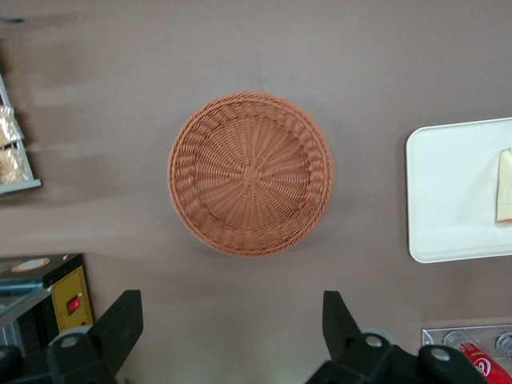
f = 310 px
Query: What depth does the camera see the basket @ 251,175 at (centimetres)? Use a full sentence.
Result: Relative to the camera, the basket @ 251,175 sits at a depth of 58.9 centimetres.
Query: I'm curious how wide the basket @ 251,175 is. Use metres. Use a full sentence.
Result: The basket @ 251,175 is approximately 0.289 metres in width.
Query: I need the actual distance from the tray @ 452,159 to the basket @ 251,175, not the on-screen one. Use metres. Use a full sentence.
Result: In the real scene, the tray @ 452,159 and the basket @ 251,175 are separated by 0.379 metres, point to point.
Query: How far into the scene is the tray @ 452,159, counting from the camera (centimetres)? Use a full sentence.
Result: From where the picture was taken, the tray @ 452,159 is about 57.9 centimetres away.
